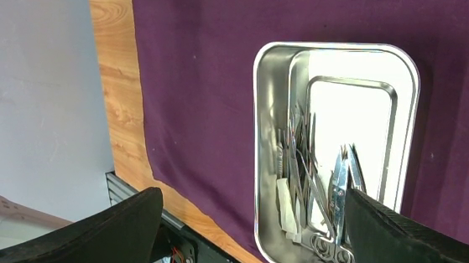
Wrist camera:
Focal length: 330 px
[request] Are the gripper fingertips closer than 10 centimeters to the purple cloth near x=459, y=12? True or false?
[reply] false
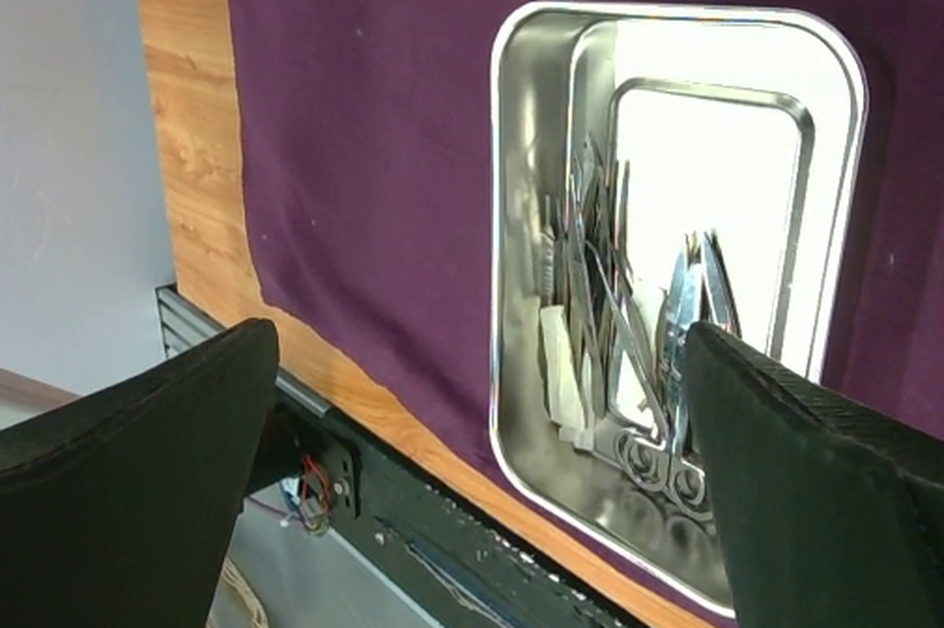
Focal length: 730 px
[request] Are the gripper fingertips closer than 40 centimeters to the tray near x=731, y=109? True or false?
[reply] true
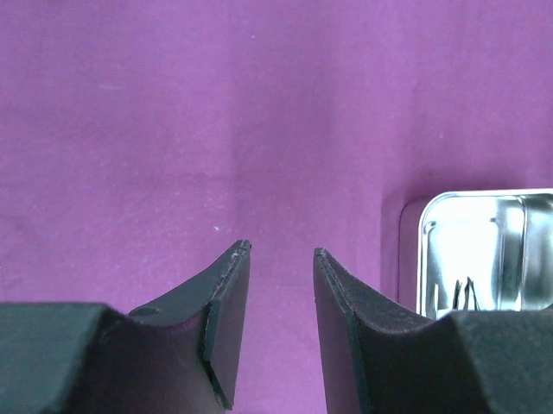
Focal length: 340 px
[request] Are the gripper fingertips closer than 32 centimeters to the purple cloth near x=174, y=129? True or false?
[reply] true
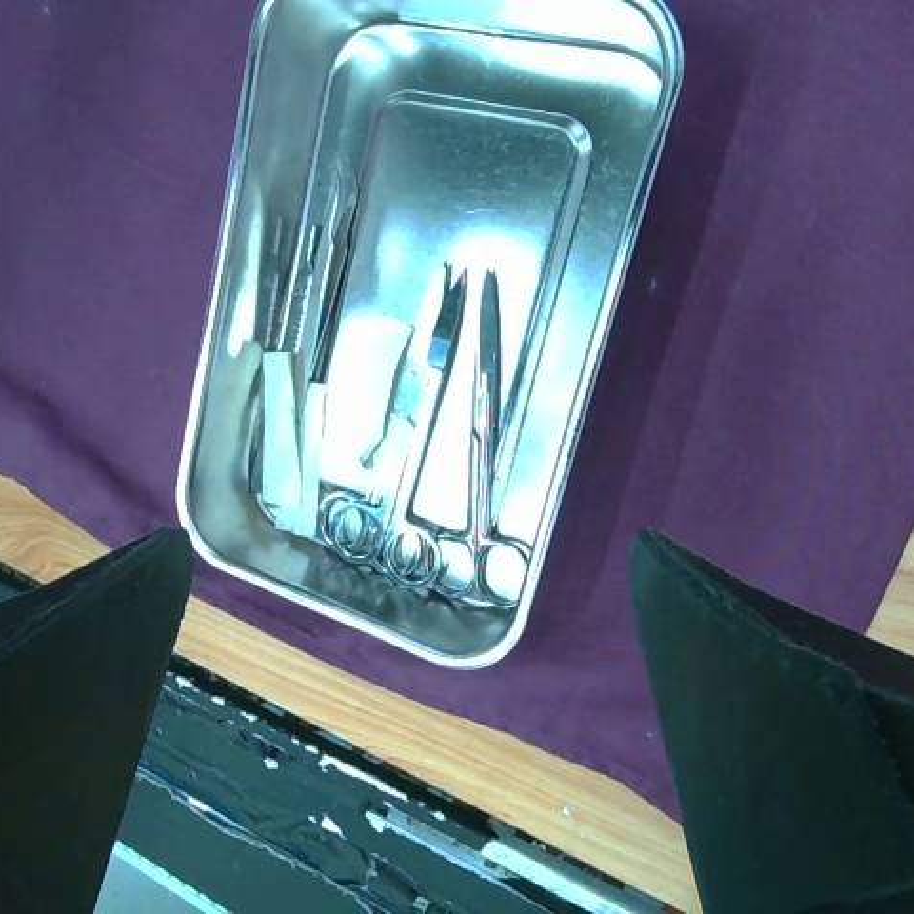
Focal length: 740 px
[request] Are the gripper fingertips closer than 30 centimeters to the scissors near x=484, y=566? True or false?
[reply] true
